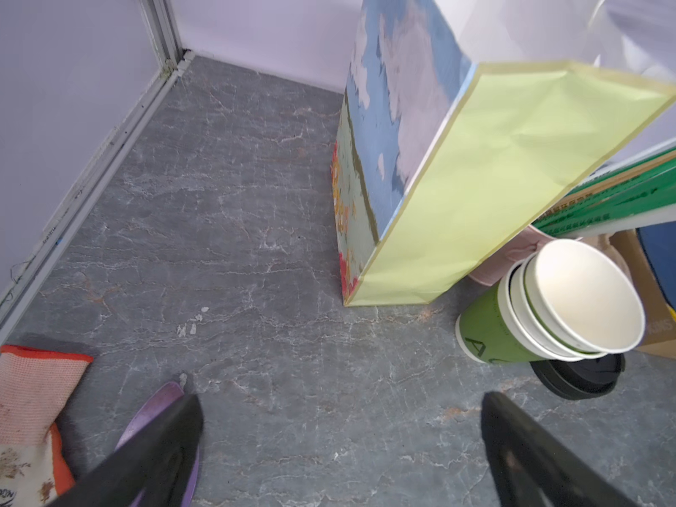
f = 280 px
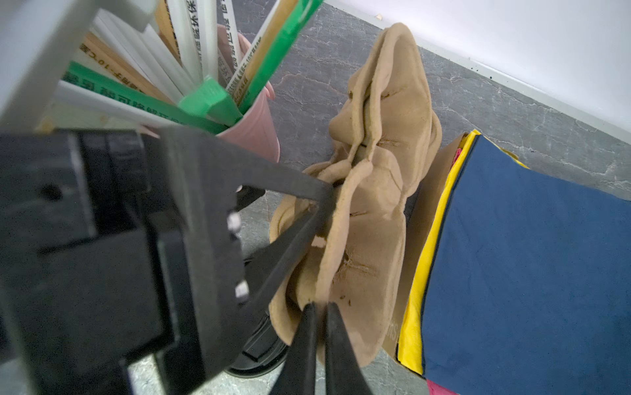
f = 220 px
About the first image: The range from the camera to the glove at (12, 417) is 23.0 centimetres.
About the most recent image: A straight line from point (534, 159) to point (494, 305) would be 20.5 centimetres long.
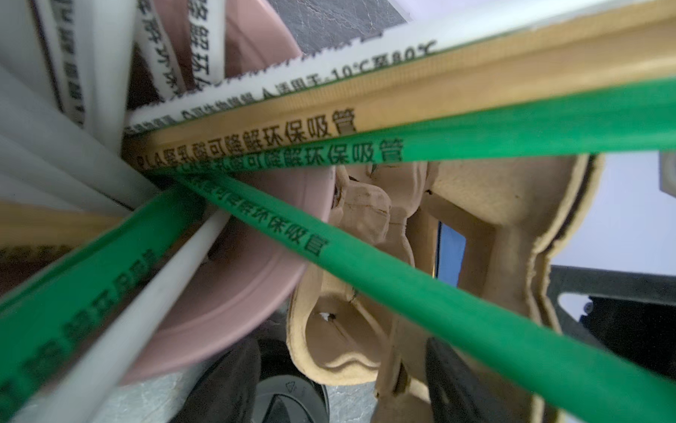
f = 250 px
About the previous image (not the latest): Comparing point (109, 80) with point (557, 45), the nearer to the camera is point (109, 80).
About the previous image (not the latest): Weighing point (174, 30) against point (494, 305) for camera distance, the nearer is point (174, 30).
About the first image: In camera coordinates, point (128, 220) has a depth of 33.8 centimetres.
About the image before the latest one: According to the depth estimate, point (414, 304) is 17.8 centimetres from the camera.
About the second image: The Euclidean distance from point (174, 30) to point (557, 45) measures 43.2 centimetres.
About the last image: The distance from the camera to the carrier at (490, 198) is 10.2 centimetres.
